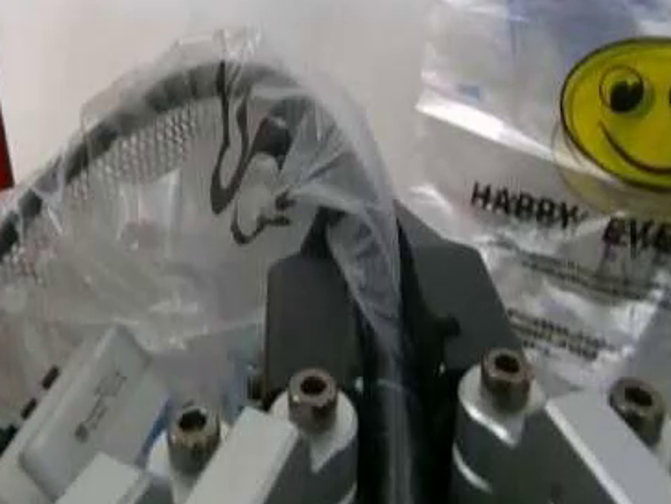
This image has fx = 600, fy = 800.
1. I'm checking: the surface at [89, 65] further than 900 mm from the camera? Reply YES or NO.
NO
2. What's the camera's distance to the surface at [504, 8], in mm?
~383 mm
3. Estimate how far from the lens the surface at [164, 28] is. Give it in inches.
~22.8 in
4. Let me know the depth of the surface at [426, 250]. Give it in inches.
~4.6 in
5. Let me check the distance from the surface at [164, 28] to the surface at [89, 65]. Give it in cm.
~13.1 cm
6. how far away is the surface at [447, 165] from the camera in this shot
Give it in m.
~0.427 m
